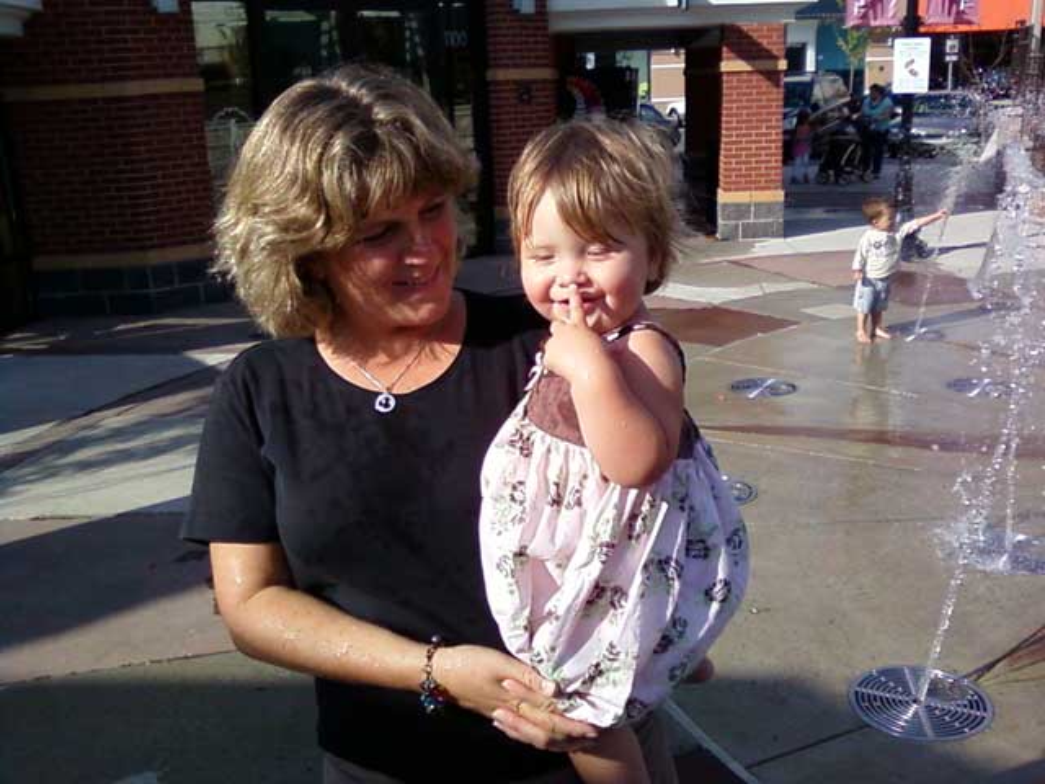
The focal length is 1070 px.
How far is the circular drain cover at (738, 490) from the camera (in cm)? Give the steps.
Edges: (725, 474), (741, 506)
Real size: about 17.5 cm
Size in the image = sqrt((741 - 725)^2 + (506 - 474)^2) = 36 px
Depth = focal length * real size / size in the image = 1070 * 17.5 / 36 = 520.1 cm
